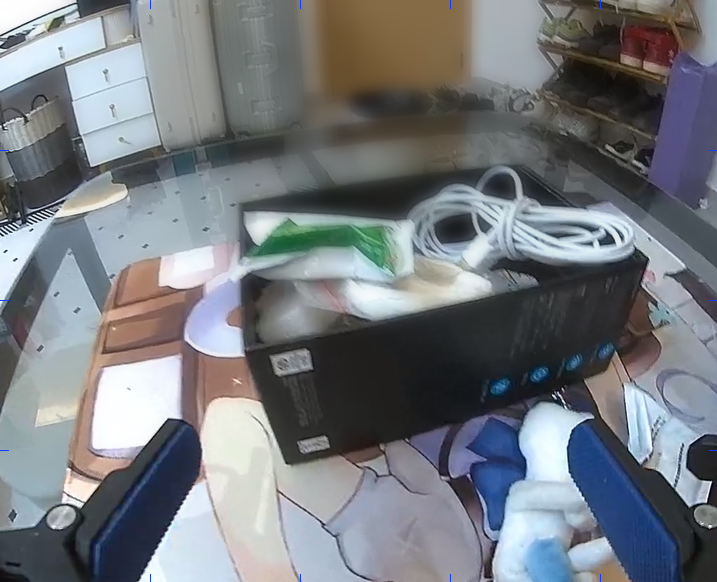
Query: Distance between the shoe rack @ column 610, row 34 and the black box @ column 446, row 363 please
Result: Approximately 172.6 centimetres.
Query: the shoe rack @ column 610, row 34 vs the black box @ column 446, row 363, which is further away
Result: The shoe rack.
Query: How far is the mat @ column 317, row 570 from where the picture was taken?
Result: Approximately 14.6 centimetres.
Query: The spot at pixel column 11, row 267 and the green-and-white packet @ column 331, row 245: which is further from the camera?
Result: The spot at pixel column 11, row 267.
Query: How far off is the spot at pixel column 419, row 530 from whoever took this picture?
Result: Approximately 15.7 centimetres.
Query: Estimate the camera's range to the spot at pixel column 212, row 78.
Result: Approximately 159.2 centimetres.
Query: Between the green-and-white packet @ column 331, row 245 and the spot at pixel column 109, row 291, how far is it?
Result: Approximately 21.7 centimetres.
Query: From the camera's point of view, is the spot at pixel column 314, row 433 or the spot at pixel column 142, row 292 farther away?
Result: The spot at pixel column 142, row 292.
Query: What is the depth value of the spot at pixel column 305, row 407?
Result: Approximately 16.2 centimetres.
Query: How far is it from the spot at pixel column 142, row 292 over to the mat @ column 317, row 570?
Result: Approximately 23.1 centimetres.
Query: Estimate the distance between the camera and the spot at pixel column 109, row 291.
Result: Approximately 29.8 centimetres.
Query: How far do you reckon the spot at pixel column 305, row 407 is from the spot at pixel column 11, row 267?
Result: Approximately 161.7 centimetres.
